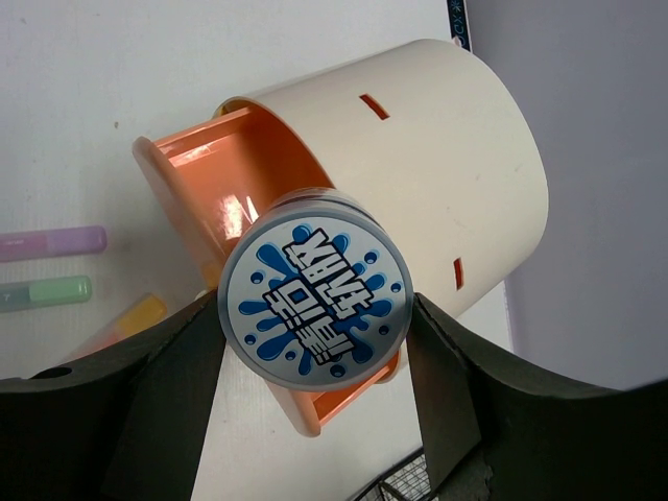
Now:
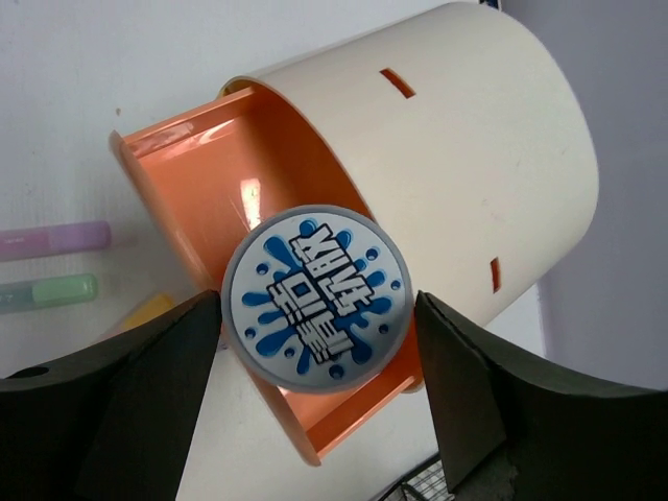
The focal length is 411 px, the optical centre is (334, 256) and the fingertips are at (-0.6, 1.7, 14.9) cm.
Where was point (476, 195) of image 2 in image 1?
[441, 204]
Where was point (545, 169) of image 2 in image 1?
[501, 183]
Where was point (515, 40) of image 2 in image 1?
[475, 73]
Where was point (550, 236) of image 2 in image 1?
[508, 241]
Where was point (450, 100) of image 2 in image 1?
[419, 122]
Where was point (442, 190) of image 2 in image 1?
[412, 199]
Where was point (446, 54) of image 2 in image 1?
[415, 84]
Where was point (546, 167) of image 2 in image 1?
[502, 182]
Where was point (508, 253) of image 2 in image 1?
[471, 254]
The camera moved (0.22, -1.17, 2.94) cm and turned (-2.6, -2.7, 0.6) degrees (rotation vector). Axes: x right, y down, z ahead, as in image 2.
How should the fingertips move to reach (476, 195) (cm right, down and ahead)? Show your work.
Same point in image 1: (441, 204)
Lens distortion: small
Corrected for the turn = (441, 204) rotated by (2.6, 2.7, -0.6) degrees = (462, 183)
Disparity in x = 462 − 476 = -14 px
Pixels from centre = 462 − 334 = 128 px
Depth = (focal length × move right − pixels from centre × move ahead) / disparity = (411 × 0.22 − 128 × 2.94) / (-14) = (90.42 − 376.32) / (-14) = -285.9 / (-14) = 20.4 cm
Right of the camera = (x − centre x) × depth / focal length = (476 − 334) × 20.4 / 411 = 7.0 cm
Down from the camera = (y − centre y) × depth / focal length = (195 − 256) × 20.4 / 411 = -3.0 cm
Offset = (right, down, depth) − fingertips = (7.0, -3.0, 20.4) − (-0.6, 1.7, 14.9) = (7.6, -4.7, 5.5) cm
Between the fingers? no
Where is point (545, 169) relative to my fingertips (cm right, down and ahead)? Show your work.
Same point in image 1: (501, 183)
Lens distortion: small
Corrected for the turn = (501, 183) rotated by (2.6, 2.7, -0.6) degrees = (525, 160)
Disparity in x = 525 − 545 = -20 px
Pixels from centre = 525 − 334 = 191 px
Depth = (focal length × move right − pixels from centre × move ahead) / disparity = (411 × 0.22 − 191 × 2.94) / (-20) = (90.42 − 561.54) / (-20) = -471.12 / (-20) = 23.6 cm
Right of the camera ≈ 12.3 cm
Down from the camera ≈ -5.1 cm
Offset = (right, down, depth) − fingertips = (12.3, -5.1, 23.6) − (-0.6, 1.7, 14.9) = (12.9, -6.8, 8.7) cm
Between the fingers? no
